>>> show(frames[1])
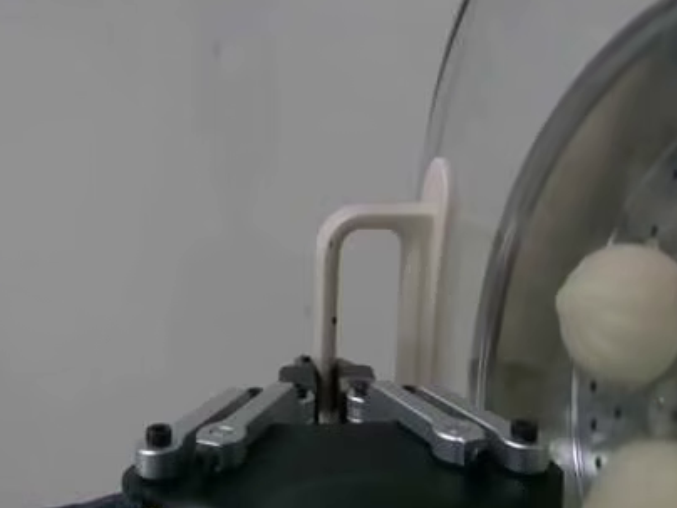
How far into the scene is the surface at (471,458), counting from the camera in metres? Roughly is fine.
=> 0.16 m
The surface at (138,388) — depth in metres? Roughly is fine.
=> 0.54 m
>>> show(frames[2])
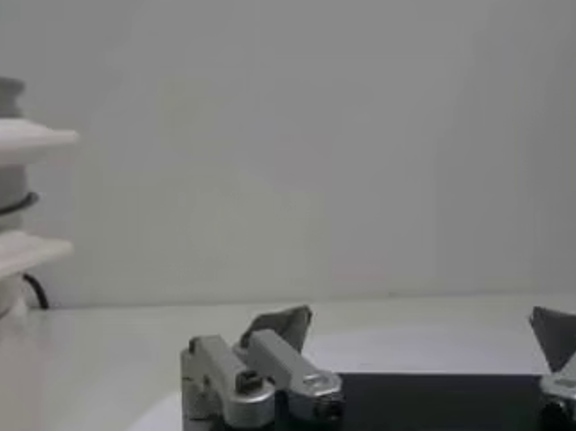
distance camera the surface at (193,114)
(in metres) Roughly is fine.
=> 0.62 m
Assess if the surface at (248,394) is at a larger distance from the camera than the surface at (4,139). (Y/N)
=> N
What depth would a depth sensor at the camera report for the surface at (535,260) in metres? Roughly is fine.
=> 0.60 m
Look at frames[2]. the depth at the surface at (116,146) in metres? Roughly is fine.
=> 0.64 m
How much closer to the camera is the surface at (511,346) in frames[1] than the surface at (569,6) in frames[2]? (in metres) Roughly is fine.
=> 0.17 m
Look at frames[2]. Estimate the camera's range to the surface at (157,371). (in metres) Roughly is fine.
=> 0.49 m
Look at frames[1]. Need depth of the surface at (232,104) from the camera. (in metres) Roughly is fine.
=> 0.51 m
